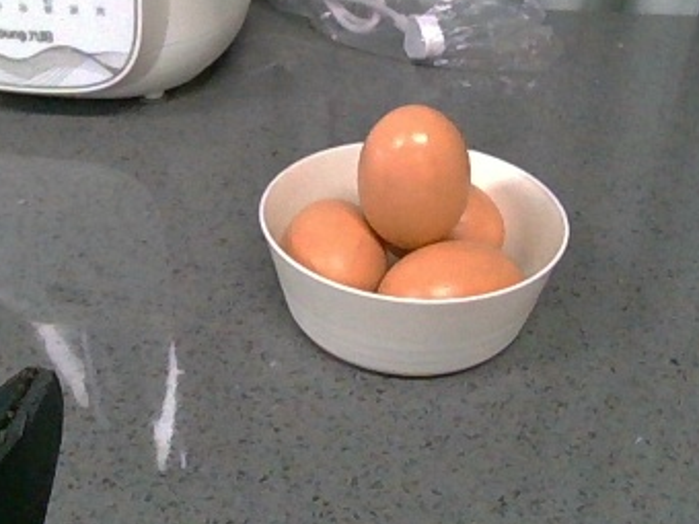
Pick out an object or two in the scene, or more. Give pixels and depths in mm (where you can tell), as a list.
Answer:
- topmost egg [414,173]: 295 mm
- cable [424,38]
- white round bowl [410,333]: 286 mm

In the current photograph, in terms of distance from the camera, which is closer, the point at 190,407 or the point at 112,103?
the point at 190,407

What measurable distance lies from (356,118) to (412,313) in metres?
0.250

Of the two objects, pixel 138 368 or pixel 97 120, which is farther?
pixel 97 120

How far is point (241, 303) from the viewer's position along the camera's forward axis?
1.124ft

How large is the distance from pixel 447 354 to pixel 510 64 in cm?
34.0

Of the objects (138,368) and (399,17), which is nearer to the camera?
(138,368)

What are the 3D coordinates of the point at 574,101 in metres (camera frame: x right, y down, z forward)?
(0.146, -0.105, 0.535)

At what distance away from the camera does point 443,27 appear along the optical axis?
22.41 inches

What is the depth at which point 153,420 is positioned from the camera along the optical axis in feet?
0.939

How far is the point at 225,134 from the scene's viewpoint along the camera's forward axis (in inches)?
18.72

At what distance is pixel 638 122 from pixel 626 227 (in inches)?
5.37

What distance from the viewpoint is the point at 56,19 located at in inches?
17.29

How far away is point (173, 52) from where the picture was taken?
47.4 centimetres

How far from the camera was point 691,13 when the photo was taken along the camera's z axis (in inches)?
27.82

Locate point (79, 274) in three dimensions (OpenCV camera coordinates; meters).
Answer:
(-0.119, 0.005, 0.355)

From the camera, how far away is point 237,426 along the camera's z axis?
28.5 cm

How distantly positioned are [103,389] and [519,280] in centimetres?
15.6
